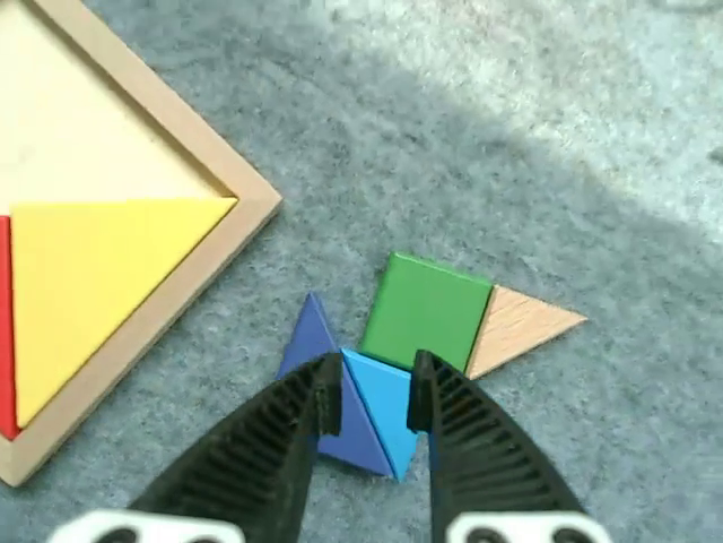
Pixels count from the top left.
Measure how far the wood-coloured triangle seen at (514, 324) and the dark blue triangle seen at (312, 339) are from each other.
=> Looks like 2.6in.
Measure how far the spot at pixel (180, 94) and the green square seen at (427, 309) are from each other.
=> Looks like 4.3in.
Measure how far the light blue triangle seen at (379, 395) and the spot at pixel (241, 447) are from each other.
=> Looks like 3.1in.
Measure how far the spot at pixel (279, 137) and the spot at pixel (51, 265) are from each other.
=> Looks like 3.2in.
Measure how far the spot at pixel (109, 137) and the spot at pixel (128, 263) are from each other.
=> Looks like 1.7in.
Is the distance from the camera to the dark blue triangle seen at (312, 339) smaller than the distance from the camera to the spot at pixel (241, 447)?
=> nope
